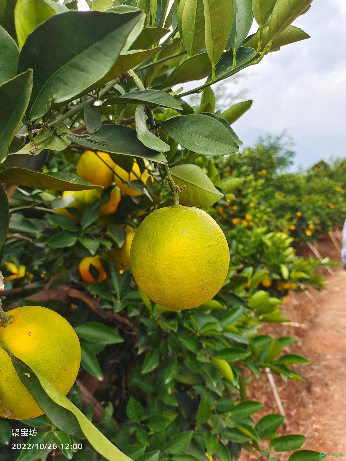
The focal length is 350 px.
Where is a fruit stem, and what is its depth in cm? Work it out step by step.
Location: (156, 132)
Opposite edges: (131, 69), (178, 204)
Span in pixels = sqrt((178 - 131)^2 + (204 - 69)^2) = 143 px
Real span ≈ 10.5 cm
Distance = focal length * real span / span in pixels = 350 * 10.5 / 143 = 25.7 cm
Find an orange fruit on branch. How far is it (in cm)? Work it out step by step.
Location: (180, 257)
Opposite edges: (170, 207), (188, 308)
Span in pixels = sqrt((188 - 170)^2 + (308 - 207)^2) = 103 px
Real span ≈ 7.3 cm
Distance = focal length * real span / span in pixels = 350 * 7.3 / 103 = 24.8 cm
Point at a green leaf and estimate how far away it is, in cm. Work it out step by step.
Location: (74, 59)
Opposite edges: (29, 107), (141, 12)
Span in pixels = sqrt((141 - 29)^2 + (107 - 12)^2) = 147 px
Real span ≈ 8.5 cm
Distance = focal length * real span / span in pixels = 350 * 8.5 / 147 = 20.2 cm
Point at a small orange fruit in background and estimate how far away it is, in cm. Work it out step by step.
Location: (96, 168)
Opposite edges: (80, 157), (113, 180)
Span in pixels = sqrt((113 - 80)^2 + (180 - 157)^2) = 40 px
Real span ≈ 4.7 cm
Distance = focal length * real span / span in pixels = 350 * 4.7 / 40 = 41.1 cm
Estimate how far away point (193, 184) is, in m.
0.280
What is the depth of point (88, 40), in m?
0.199
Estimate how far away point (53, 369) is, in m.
0.229
